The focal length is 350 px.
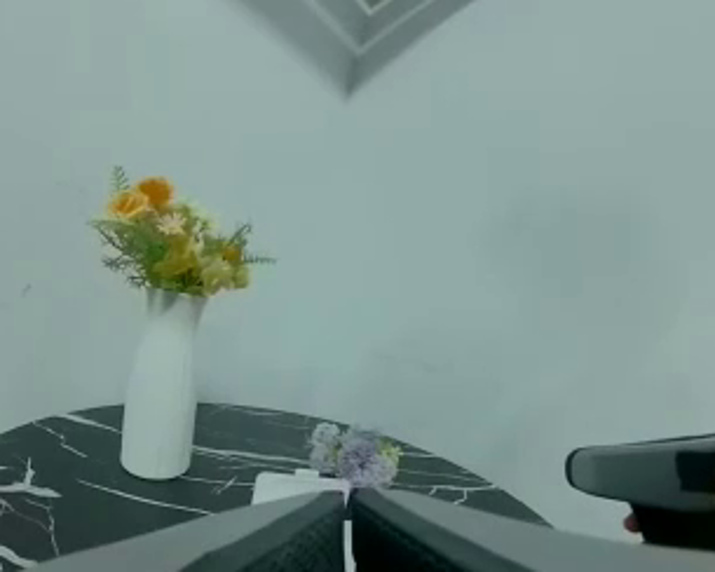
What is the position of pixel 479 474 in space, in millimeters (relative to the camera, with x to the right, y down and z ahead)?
(244, 368, 617)

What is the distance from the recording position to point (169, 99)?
0.595m

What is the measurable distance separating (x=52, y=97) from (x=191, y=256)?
15.46 inches

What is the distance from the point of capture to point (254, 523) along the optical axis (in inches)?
2.94

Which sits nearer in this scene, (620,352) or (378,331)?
(620,352)

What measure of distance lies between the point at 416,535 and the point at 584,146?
31.26 inches

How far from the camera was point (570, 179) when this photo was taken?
2.097 ft

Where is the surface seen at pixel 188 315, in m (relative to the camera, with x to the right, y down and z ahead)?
(-0.206, 0.033, 0.406)

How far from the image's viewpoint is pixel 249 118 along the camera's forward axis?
0.752 metres

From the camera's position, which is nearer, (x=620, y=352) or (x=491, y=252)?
(x=620, y=352)

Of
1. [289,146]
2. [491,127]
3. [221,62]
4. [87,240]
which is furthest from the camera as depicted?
[289,146]

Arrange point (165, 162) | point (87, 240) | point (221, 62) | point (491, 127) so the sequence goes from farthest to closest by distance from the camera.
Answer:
point (491, 127) > point (221, 62) > point (165, 162) > point (87, 240)

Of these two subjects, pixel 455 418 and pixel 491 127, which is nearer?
pixel 455 418

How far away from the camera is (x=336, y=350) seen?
86.2 centimetres

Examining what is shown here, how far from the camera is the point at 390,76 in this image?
94.5 centimetres

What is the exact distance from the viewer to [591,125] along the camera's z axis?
0.629 metres

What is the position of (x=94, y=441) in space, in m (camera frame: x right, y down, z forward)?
(-0.380, 0.216, 0.406)

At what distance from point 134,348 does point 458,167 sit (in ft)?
2.529

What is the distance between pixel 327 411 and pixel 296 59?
35.67 inches

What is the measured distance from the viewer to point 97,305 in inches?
20.69

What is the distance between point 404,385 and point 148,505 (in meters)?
0.552

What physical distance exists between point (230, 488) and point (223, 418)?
0.862 ft

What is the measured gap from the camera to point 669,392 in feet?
1.541
